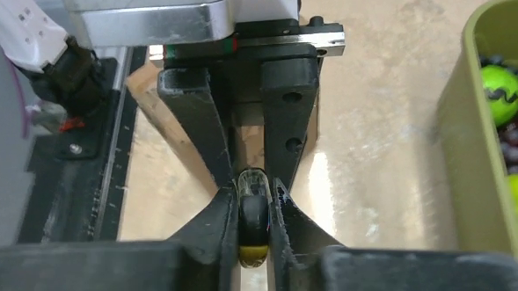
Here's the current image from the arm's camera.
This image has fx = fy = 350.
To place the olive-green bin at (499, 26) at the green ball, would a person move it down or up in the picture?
Down
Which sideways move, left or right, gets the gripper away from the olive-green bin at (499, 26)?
Left
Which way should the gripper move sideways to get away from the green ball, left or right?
Left
